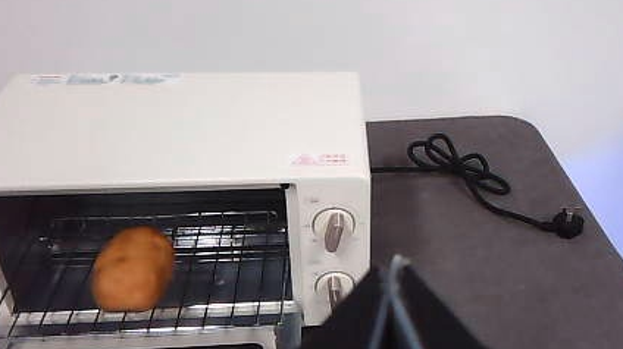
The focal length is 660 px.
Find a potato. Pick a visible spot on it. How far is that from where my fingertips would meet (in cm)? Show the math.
Where the fingertips would meet: pixel (394, 279), depth ≈ 13.4 cm
Potato: pixel (134, 269), depth ≈ 56.4 cm
Forward = object depth − fingertip depth = 56.4 − 13.4 = 43.0 cm
Right of the fingertips ≈ -22.1 cm
Down from the fingertips ≈ 7.4 cm
Total distance = √(forward² + right² + down²) = √(43.0² + (-22.1)² + 7.4²) = 48.9 cm
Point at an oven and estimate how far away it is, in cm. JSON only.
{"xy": [163, 116], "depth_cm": 63.7}
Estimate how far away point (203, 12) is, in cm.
92.1
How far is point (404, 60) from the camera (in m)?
1.014
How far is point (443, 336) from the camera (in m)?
0.099
